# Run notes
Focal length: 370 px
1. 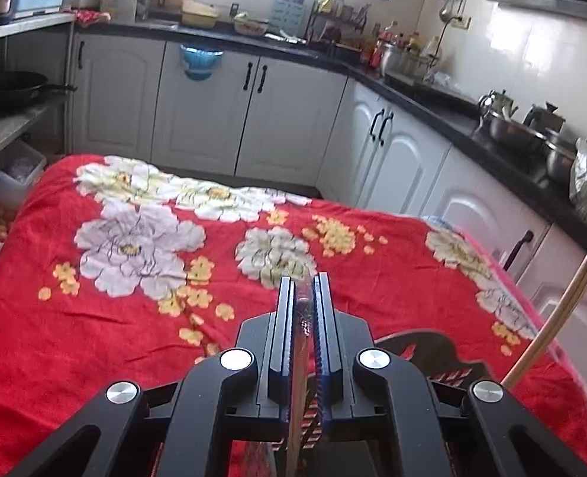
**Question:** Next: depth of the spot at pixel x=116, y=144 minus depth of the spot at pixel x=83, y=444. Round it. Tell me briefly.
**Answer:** It's 144 cm farther away.

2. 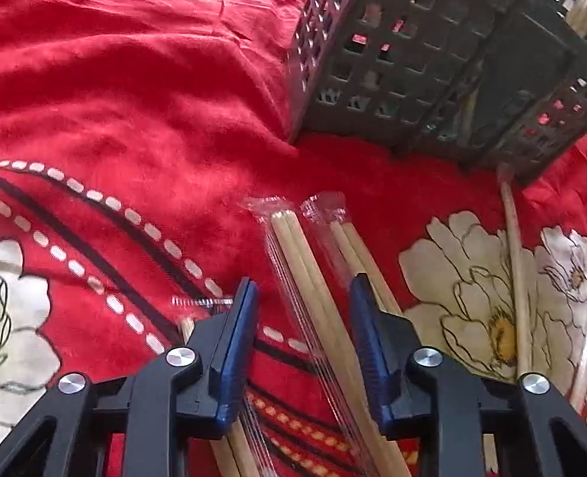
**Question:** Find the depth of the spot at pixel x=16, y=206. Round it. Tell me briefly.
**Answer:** Close to 10 cm.

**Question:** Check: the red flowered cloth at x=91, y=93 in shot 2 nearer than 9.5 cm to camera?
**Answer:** No

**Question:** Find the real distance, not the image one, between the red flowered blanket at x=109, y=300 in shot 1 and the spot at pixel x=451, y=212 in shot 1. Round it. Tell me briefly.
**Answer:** Best guess: 80 cm.

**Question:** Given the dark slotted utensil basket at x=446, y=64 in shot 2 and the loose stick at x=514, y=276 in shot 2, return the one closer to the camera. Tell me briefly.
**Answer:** The dark slotted utensil basket.

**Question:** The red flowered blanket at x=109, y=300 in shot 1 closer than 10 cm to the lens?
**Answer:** No

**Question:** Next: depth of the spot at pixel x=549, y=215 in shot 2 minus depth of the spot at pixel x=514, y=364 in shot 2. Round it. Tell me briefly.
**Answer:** I'd say 6 cm.

